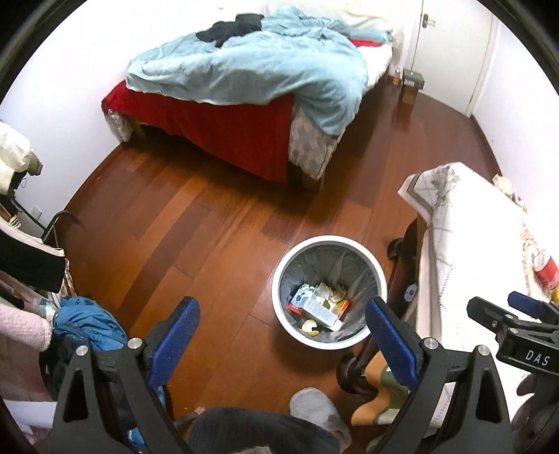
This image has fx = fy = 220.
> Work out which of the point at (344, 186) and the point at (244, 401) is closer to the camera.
point at (244, 401)
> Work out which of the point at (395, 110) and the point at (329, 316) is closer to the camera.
point at (329, 316)
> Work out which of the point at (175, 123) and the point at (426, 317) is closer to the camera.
point at (426, 317)
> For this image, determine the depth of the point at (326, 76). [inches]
17.0
